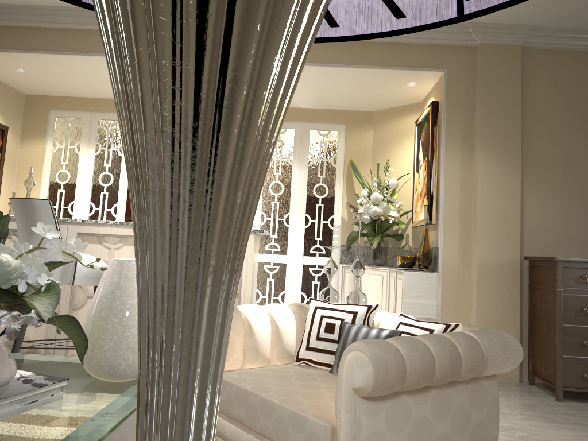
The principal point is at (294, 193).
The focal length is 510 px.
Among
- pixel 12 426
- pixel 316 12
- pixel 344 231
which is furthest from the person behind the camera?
pixel 12 426

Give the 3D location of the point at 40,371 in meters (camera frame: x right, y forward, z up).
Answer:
(-3.26, 6.54, -2.29)

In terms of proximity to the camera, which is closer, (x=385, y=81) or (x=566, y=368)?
(x=566, y=368)

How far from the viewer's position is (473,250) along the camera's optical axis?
135 inches

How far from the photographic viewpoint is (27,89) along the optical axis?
15.1 feet

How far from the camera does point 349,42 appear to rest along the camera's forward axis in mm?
3607

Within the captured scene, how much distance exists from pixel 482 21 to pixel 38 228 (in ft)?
10.3

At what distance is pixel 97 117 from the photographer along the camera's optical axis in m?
4.73

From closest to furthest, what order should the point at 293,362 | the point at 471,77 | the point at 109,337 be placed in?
the point at 109,337 < the point at 293,362 < the point at 471,77

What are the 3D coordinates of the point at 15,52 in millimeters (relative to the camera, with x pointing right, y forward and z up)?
(-2008, 3670, 1016)

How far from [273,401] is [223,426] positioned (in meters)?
0.29

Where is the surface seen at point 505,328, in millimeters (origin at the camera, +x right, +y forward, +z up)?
(1371, 3294, -878)

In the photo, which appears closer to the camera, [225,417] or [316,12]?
[316,12]

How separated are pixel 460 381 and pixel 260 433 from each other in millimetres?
582

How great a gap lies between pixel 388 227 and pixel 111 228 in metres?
2.16

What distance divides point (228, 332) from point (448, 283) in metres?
3.42

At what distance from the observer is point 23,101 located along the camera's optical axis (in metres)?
4.75

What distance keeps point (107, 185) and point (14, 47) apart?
1.42 meters

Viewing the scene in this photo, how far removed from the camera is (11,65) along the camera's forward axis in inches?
156

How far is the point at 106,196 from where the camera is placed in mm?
4640

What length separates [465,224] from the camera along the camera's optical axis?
344 cm

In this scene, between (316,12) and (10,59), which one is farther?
(10,59)

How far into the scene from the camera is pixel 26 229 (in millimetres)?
2464
